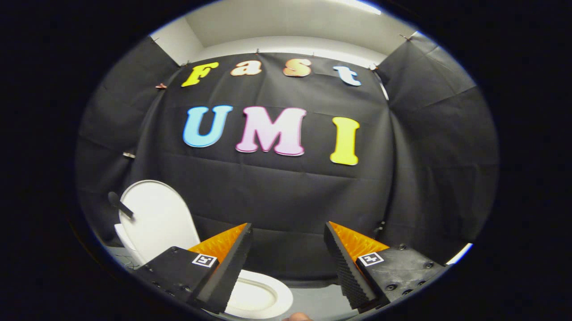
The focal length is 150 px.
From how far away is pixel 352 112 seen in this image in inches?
33.50

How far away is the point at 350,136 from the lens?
2.677 feet

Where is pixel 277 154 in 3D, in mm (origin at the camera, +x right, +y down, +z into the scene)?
(-67, -75, 771)

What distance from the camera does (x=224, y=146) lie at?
76.9 centimetres

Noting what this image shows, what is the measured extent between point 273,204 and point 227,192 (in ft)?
0.85

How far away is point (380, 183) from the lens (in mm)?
775

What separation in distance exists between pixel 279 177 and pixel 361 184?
0.47 metres

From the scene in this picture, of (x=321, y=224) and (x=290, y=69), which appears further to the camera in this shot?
(x=290, y=69)

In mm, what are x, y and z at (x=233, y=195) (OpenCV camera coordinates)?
(-301, 177, 722)

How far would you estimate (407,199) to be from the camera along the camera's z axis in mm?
676

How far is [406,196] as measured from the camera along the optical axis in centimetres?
68.7

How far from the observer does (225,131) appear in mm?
787

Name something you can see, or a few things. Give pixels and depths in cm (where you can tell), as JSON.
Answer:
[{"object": "dark handle", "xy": [119, 204]}, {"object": "black booth wall", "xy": [290, 195], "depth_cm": 73.4}, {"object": "toilet seat", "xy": [279, 297]}, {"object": "toilet lid", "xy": [153, 219]}]

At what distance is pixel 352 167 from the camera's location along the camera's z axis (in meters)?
0.78

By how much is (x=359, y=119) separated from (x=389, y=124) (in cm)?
27.3

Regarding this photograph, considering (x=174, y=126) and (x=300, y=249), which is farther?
(x=174, y=126)

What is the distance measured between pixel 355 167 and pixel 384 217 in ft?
1.49

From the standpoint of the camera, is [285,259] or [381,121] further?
[381,121]
